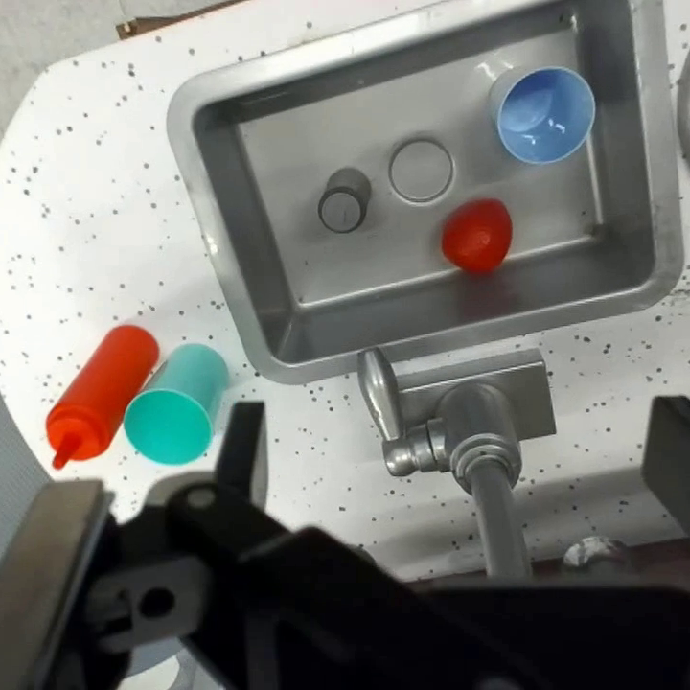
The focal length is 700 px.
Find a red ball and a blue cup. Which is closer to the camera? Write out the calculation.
Red ball: pixel (477, 236), depth ≈ 42.3 cm
Blue cup: pixel (545, 115), depth ≈ 37.7 cm
Comparison: 37.7 < 42.3
Answer: blue cup
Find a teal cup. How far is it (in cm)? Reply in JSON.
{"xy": [177, 402], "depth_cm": 37.4}
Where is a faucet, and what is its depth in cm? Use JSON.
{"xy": [480, 422], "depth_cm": 37.5}
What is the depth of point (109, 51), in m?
0.367
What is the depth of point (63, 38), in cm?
90.7
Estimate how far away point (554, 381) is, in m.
0.424
